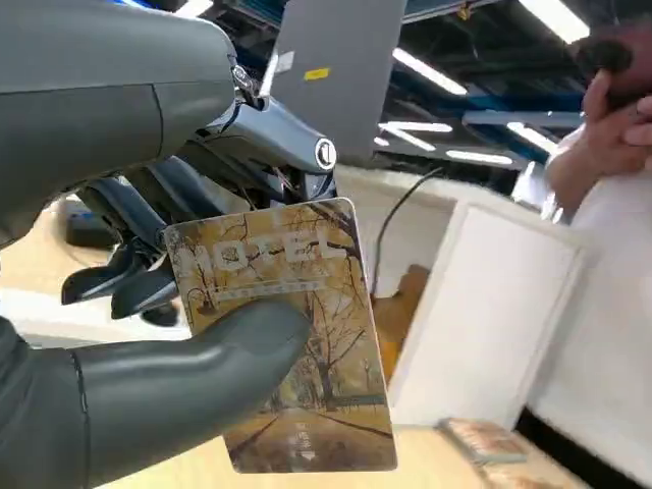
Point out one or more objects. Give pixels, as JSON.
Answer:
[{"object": "card", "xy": [338, 346]}]

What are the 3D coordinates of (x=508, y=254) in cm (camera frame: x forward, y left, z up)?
(44.1, -17.9, -1.0)

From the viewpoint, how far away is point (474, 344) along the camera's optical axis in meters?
0.455

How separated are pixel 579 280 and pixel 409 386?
0.773 feet

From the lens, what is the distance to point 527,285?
464 millimetres

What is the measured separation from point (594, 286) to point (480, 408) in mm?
182

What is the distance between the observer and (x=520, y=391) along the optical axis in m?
0.505

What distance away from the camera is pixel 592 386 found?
0.482 metres

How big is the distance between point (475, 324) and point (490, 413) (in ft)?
0.395

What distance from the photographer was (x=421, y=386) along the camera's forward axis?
43.7cm

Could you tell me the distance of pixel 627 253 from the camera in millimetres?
466

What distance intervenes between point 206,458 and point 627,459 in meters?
0.417

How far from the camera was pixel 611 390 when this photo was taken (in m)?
0.466

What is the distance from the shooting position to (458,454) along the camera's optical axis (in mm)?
413

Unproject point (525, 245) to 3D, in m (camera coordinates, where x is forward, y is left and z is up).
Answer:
(0.447, -0.198, -0.001)
